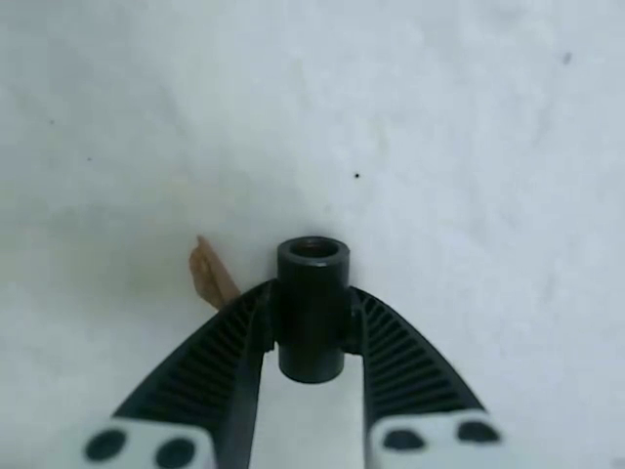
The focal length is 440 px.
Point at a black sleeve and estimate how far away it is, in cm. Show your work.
Position in the image: (312, 308)
Edge pixels: (313, 236), (315, 383)
Apparent span = sqrt((315 - 313)**2 + (383 - 236)**2) = 147 px
Real span ~ 3.9 cm
Distance = focal length * real span / apparent span = 440 * 3.9 / 147 = 11.7 cm
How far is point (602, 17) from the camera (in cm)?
9.1
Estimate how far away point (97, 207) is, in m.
0.111
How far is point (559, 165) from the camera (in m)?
0.104
